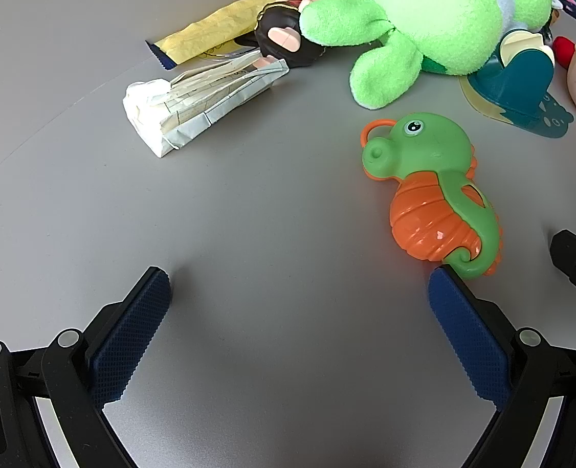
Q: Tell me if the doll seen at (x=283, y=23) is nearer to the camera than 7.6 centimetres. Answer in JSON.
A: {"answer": false}
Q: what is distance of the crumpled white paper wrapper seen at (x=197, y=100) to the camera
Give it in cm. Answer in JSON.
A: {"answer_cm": 12.1}
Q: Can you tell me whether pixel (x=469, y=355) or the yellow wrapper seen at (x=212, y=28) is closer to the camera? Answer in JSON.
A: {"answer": "pixel (x=469, y=355)"}
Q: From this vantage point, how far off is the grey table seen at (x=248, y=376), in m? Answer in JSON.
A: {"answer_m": 0.100}
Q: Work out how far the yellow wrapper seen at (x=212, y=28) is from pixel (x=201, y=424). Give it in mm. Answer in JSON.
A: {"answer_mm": 234}
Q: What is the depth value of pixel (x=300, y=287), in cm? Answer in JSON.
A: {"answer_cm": 11.4}
